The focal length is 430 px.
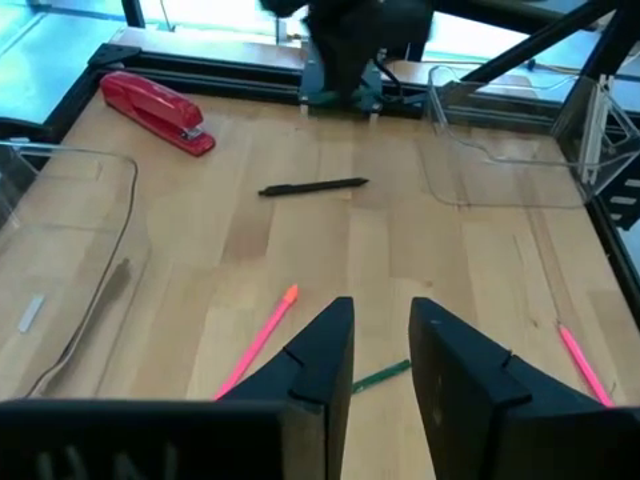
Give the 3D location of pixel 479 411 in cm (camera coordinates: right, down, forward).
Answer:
(2.3, 2.5, 6.1)

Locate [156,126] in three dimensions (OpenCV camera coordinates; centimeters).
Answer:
(-22.0, -15.4, 59.7)

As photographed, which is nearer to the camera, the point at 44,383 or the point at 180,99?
the point at 44,383

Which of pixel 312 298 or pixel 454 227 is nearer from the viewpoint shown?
pixel 312 298

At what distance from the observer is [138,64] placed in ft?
2.300

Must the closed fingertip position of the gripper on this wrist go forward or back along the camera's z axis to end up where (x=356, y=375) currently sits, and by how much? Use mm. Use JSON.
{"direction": "forward", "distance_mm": 302}

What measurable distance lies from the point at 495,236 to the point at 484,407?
519 mm

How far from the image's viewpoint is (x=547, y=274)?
0.505 meters

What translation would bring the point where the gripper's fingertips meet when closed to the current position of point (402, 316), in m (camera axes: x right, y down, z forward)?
(0.071, 0.061, 0.346)

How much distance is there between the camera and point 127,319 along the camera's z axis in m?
0.433

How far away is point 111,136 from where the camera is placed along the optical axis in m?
0.602

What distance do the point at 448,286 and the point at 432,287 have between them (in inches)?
0.77

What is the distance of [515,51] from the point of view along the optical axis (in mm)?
592

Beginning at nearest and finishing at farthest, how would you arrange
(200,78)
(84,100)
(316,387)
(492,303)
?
(316,387) < (492,303) < (84,100) < (200,78)

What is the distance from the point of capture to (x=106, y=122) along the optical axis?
0.620 m

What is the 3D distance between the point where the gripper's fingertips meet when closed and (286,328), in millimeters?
339

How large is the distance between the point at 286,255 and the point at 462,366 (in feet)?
1.419

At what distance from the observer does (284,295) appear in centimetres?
46.2

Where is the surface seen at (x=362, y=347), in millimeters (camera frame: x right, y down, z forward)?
(42, 107, 429)

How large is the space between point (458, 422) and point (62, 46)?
2894 millimetres

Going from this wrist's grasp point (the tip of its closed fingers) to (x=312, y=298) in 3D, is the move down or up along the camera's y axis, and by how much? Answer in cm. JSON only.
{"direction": "down", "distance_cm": 4.2}

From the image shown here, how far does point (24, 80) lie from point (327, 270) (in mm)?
2331

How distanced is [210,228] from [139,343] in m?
0.152

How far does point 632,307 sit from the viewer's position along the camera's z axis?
484mm

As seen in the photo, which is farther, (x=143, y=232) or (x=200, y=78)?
(x=200, y=78)

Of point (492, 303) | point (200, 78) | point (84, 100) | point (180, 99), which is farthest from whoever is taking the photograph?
point (200, 78)

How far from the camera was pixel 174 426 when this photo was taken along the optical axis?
3.6cm
